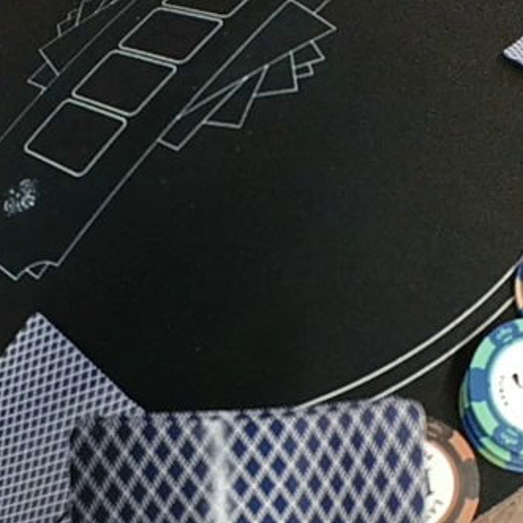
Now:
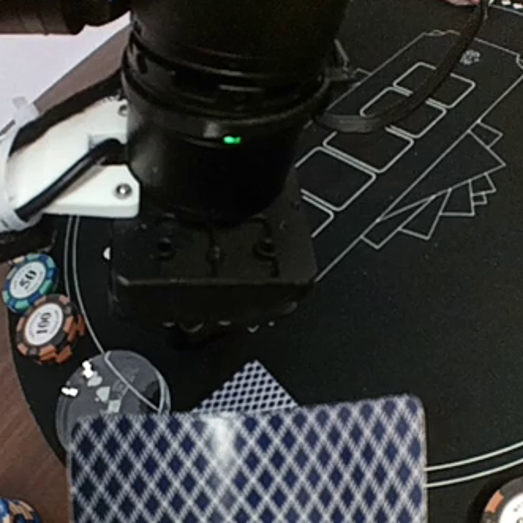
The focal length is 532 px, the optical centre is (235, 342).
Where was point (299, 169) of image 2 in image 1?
[90, 80]
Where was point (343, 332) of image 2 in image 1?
[138, 259]
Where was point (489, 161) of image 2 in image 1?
[315, 28]
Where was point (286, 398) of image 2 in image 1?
[77, 354]
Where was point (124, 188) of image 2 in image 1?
moved
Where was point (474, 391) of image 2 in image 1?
[310, 307]
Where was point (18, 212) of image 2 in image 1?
moved
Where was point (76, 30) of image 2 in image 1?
moved
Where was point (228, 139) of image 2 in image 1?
moved
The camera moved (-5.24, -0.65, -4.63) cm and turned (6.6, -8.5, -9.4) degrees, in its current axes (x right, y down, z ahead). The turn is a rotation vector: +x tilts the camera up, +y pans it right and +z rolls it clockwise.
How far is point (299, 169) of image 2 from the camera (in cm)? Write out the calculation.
In image 1: (90, 80)
Lens distortion: too large to triangulate
Estimated depth ≈ 29.7 cm
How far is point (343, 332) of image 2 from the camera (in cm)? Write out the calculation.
In image 1: (138, 259)
Lens distortion: small
Corrected for the turn = (138, 259) rotated by (-6.6, 8.5, 9.4) degrees = (228, 314)
Parallax in x = 228 − 343 = -115 px
Pixels from centre = 228 − 235 = -7 px
Depth = (focal length × move right − pixels from centre × move ahead) / parallax = (532 × (-5.24) − (-7) × (-4.63)) / (-115) = (-2787.68 − 32.41) / (-115) = -2820.09 / (-115) = 24.5 cm
